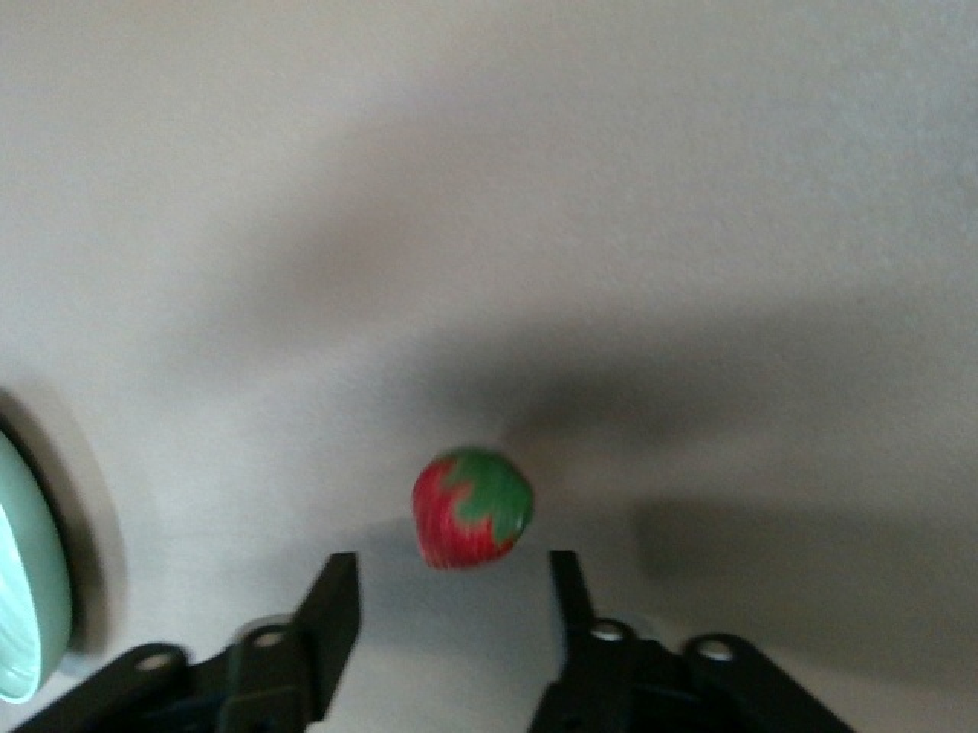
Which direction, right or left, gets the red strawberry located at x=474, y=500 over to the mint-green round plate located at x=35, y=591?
Left.

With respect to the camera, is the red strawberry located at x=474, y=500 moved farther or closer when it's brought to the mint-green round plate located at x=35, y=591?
Farther.

